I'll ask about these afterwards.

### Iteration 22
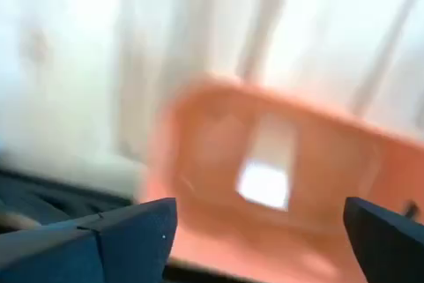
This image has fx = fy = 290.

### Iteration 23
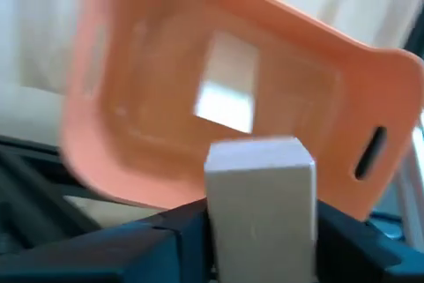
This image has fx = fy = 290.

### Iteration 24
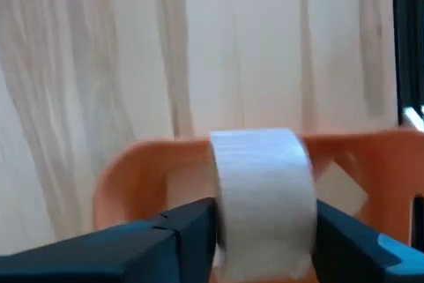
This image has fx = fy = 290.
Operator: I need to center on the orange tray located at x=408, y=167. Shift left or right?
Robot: Right
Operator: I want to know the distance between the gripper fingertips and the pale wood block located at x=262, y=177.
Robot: 1.1 in
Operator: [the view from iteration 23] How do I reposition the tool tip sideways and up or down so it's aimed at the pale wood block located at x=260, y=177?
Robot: 0.1 in to the left; 1.0 in up
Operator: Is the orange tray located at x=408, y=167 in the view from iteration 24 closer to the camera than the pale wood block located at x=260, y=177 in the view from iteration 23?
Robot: No
